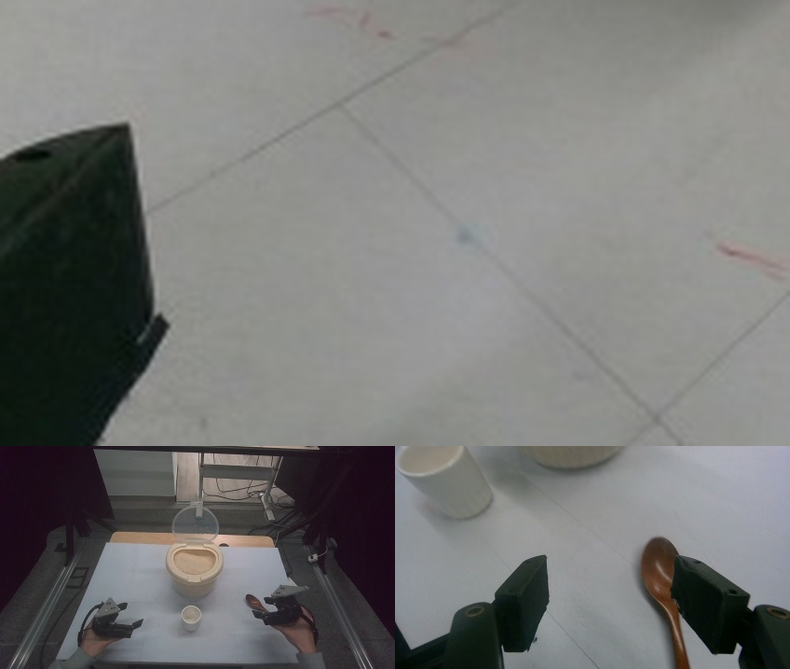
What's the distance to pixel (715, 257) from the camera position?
Around 17.2 centimeters
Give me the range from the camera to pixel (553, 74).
Around 19.8 centimeters
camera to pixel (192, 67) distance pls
Around 19.6 centimeters
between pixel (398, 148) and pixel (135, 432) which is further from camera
Pixel (398, 148)
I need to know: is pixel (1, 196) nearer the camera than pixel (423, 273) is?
Yes
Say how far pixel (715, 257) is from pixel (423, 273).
Around 5.9 centimeters
